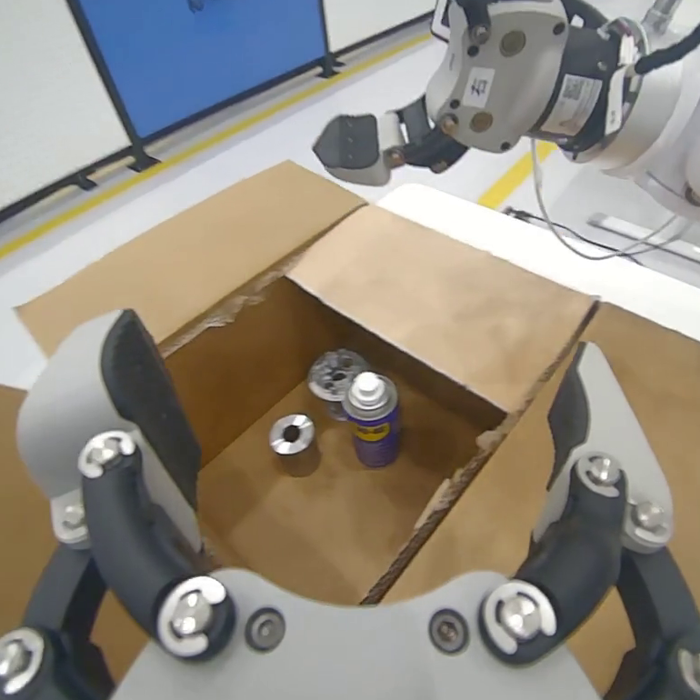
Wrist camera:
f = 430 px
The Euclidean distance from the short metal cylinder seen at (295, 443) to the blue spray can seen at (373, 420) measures 83 mm.
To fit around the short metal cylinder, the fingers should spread 39 mm.
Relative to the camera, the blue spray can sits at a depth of 341 mm.
